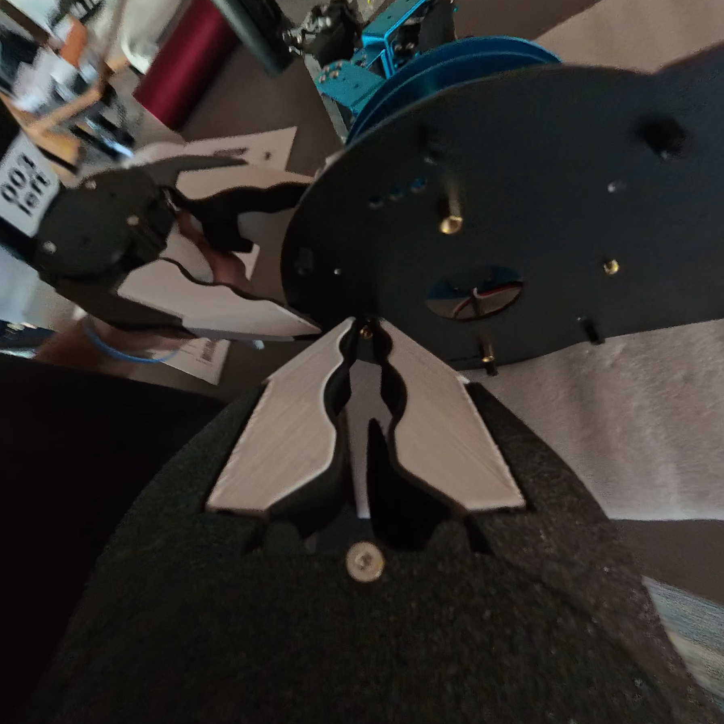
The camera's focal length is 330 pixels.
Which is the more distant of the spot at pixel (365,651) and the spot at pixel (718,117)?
the spot at pixel (718,117)

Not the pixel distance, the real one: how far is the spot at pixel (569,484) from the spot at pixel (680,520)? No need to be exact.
6 in

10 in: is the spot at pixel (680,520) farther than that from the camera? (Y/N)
N

